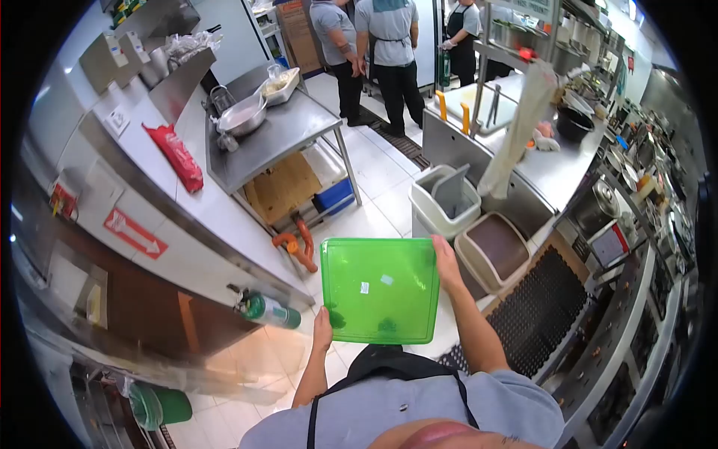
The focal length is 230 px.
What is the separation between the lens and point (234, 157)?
114.5 cm

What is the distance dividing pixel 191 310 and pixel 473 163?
2.385 metres

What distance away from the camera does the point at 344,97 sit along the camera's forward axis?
2.041 metres

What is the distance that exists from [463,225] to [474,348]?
671 mm

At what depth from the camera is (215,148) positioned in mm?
1172

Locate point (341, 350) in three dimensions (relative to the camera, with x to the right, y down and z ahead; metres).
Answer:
(-0.132, 0.726, 1.253)

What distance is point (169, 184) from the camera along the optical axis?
18.87 inches

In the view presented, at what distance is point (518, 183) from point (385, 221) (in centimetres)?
109.5

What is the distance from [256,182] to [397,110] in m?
1.413

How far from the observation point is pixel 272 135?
3.790ft

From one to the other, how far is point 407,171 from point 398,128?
591 millimetres

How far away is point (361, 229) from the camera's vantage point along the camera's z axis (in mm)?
1737

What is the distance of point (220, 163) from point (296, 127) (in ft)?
1.676

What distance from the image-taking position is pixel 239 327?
57.93 inches

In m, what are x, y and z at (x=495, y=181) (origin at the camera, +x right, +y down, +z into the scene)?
(0.535, -0.199, 0.809)

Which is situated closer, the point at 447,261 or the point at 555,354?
the point at 447,261

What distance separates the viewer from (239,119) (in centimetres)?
110.9

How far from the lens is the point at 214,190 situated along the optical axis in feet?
2.735

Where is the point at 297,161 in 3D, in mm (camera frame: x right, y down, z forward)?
(-470, -497, 1551)
